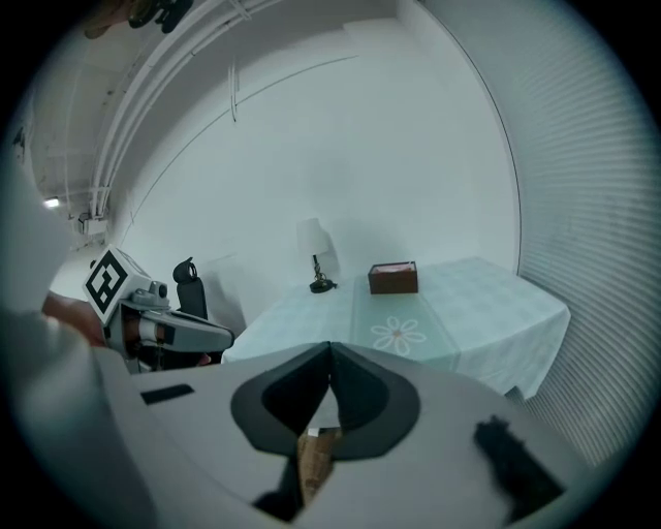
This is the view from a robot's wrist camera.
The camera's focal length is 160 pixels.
Which lies at the greater depth: the tissue box @ x=395, y=277 or pixel x=230, y=313?
Answer: pixel x=230, y=313
Which lies at the greater depth: pixel x=428, y=207 or pixel x=230, y=245?
Answer: pixel x=230, y=245
Which lies at the greater depth: pixel x=194, y=242 or pixel x=288, y=292?
Answer: pixel x=194, y=242
Using depth, how far is the tissue box @ x=395, y=277 from pixel x=230, y=313?
Answer: approx. 1331 mm
depth from camera for pixel x=210, y=238
Answer: approx. 1038 mm
distance from camera to pixel x=237, y=305?
Answer: approx. 1148 mm
